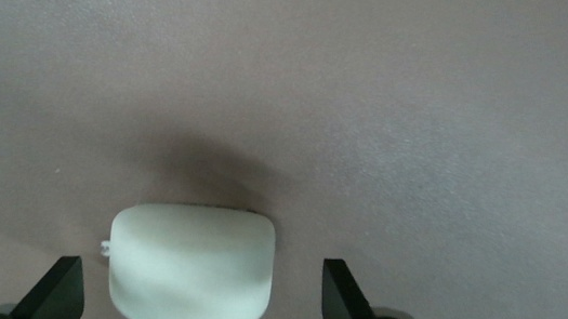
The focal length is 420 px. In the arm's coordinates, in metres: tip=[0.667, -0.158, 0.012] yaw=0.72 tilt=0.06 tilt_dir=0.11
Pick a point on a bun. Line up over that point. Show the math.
Bun: pixel (192, 269)
Where the gripper would land: (202, 284)
Gap right in the picture ≈ -0.003 m
Gap up in the picture ≈ 0.015 m
Picture right, in the arm's axes = (cos(yaw), sin(yaw)) = (cos(0.72), sin(0.72)) = (0.752, 0.659)
Picture up, in the arm's axes = (-sin(yaw), cos(yaw)) = (-0.659, 0.752)
Move = gap right · picture right + gap up · picture up = -0.003 · (0.752, 0.659) + 0.015 · (-0.659, 0.752) = (-0.012, 0.009) m
Goal = tip + move = (0.667, -0.158) + (-0.012, 0.009) = (0.655, -0.149) m
Distance to move = √((-0.012)² + 0.009²) = 0.015 m
Lined up before the move (within 0.02 m)? 0.015 < 0.02, so yes
